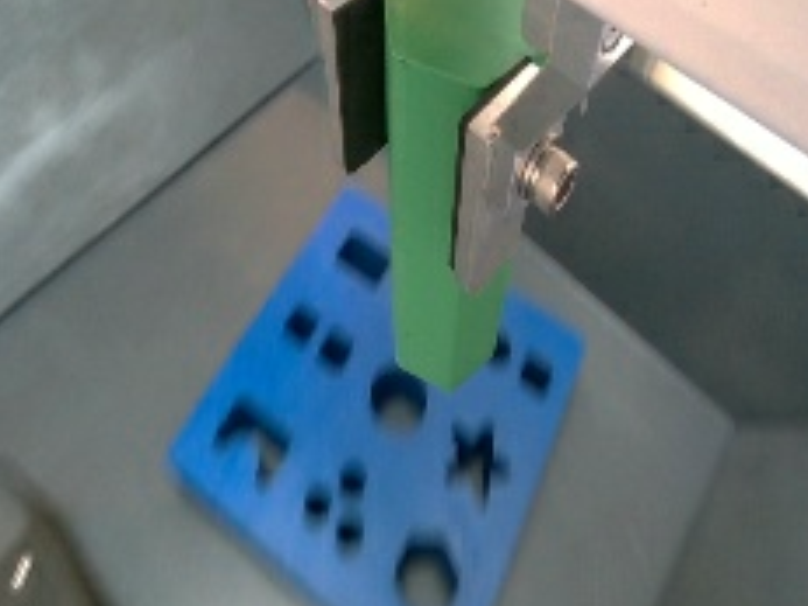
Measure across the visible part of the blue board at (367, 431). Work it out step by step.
Physical size ≈ 22.9 cm
Edge pixels: (238, 345), (520, 533)
Size in pixels = √((520 - 238)² + (533 - 345)²) = 339 px
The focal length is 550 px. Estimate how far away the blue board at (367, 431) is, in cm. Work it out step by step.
Depth = focal length · physical size / size in pixels = 550 · 22.9 / 339 = 37.2 cm
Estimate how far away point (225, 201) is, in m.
0.541
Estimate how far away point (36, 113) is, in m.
0.486
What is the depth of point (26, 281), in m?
0.485
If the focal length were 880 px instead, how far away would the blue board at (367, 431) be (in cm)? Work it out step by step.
Depth = focal length · physical size / size in pixels = 880 · 22.9 / 339 = 59.4 cm
